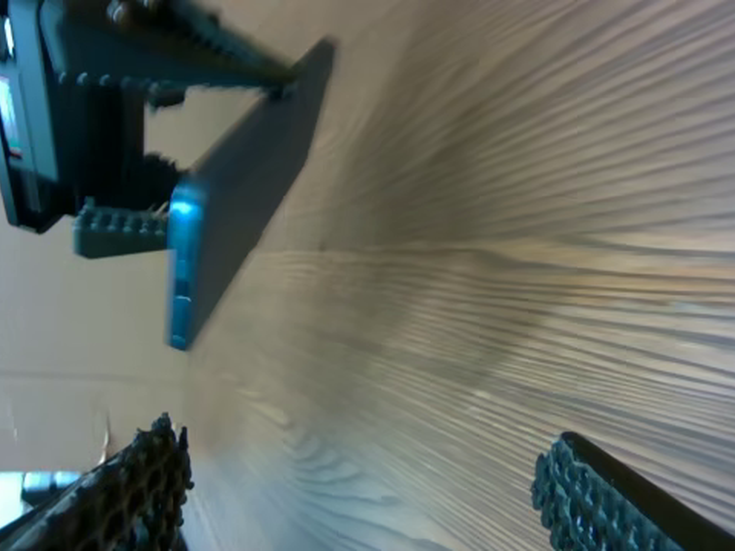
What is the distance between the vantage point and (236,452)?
0.591 metres

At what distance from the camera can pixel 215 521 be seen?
2.037 ft

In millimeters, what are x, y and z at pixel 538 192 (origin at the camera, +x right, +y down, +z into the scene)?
(87, -43, 252)

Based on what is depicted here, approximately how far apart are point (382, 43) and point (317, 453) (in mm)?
353

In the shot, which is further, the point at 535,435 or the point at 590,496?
the point at 535,435

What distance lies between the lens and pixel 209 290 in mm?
165

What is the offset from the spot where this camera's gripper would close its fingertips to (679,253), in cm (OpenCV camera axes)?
(11.8, -4.3, 9.2)

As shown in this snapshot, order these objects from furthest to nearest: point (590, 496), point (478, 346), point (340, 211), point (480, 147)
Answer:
point (340, 211), point (480, 147), point (478, 346), point (590, 496)

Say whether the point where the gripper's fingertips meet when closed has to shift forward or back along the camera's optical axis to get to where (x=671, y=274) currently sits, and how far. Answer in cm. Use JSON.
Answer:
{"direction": "forward", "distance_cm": 9.3}

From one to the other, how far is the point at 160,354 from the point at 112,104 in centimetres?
68.6

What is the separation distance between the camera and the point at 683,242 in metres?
0.186

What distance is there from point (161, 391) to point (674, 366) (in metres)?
0.802

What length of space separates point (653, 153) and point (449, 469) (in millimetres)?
191

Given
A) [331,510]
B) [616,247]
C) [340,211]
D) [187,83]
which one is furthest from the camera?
[340,211]

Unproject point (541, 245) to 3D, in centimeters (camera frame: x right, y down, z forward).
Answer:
(8.7, -1.5, 24.5)

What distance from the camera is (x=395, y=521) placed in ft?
1.023

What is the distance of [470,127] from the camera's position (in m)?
0.306

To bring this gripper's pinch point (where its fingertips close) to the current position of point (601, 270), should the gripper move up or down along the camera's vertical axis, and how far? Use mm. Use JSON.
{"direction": "up", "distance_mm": 37}

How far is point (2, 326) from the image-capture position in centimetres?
72.1

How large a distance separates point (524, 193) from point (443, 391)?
0.399 ft

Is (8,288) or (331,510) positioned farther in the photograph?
(8,288)

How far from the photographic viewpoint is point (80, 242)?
0.216m

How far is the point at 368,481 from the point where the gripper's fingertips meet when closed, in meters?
0.271

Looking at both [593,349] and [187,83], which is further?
[593,349]

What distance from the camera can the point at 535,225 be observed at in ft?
0.819

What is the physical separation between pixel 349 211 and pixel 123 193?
0.221m

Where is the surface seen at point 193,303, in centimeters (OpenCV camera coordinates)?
(-5.4, 0.9, 15.7)
